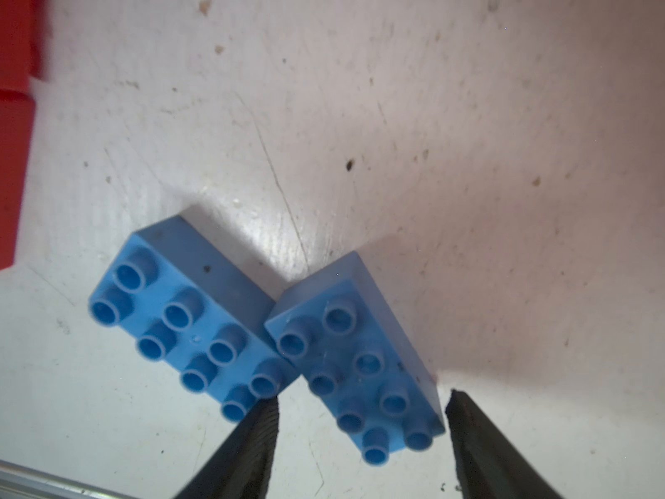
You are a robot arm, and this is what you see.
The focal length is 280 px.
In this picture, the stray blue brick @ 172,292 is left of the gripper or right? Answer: Left.
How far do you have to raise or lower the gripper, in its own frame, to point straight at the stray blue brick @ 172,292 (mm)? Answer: Up by 40 mm.
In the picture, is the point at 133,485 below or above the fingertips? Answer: Below.
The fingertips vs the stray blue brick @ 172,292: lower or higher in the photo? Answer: Lower.
